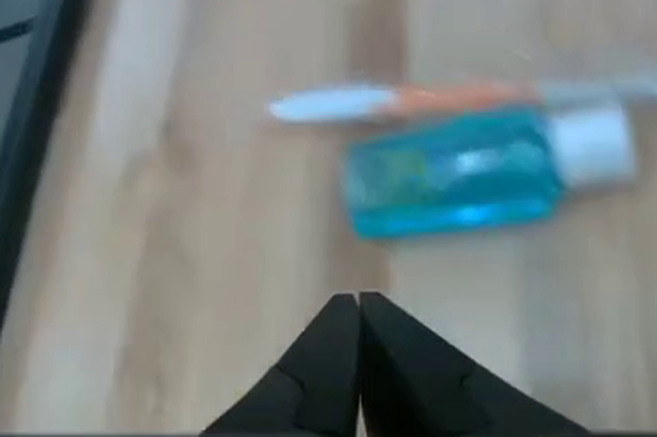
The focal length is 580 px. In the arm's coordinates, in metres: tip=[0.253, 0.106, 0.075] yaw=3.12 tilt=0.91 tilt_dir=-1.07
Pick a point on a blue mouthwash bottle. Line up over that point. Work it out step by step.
Blue mouthwash bottle: at (479, 172)
Spot straight below the gripper: (495, 371)
Offset right in the picture ≈ 0.008 m, after correcting for the viewing angle (in raw pixels, the point is left of the landing spot)
Offset up in the picture ≈ 0.059 m
Picture right, in the arm's axes = (cos(yaw), sin(yaw)) = (cos(3.12), sin(3.12)) = (-1.000, 0.022)
Picture up, in the arm's axes = (-sin(yaw), cos(yaw)) = (-0.022, -1.000)
Move = offset right × picture right + offset up × picture up = 0.008 × (-1.000, 0.022) + 0.059 × (-0.022, -1.000) = (-0.009, -0.059) m
New position = tip + move = (0.253, 0.106) + (-0.009, -0.059) = (0.244, 0.047) m
Distance to move = √((-0.009)² + (-0.059)²) = 0.060 m
Already lined up (within 0.02 m)? 0.060 ≥ 0.02, so no
